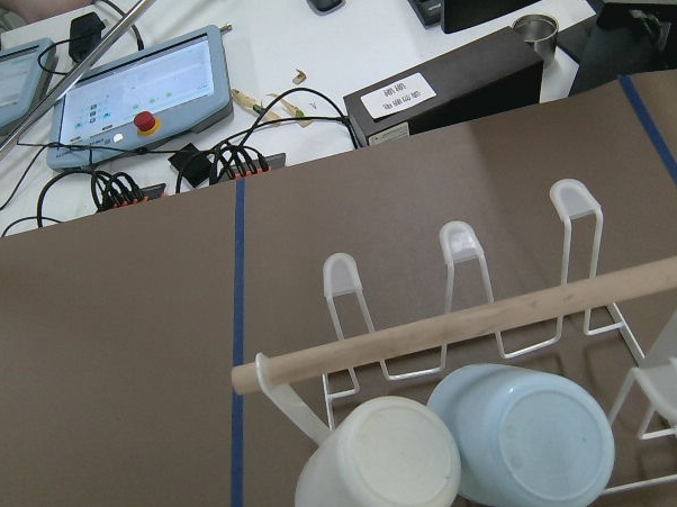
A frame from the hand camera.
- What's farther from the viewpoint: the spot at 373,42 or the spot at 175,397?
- The spot at 373,42
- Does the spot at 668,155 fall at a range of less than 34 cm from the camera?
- No
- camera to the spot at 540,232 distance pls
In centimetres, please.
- 44.9 cm
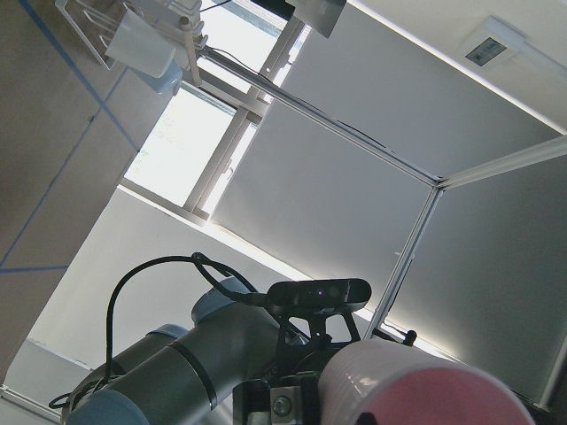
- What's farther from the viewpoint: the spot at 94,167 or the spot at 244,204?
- The spot at 244,204
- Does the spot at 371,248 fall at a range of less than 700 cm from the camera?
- Yes
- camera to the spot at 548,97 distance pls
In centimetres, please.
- 265.1 cm
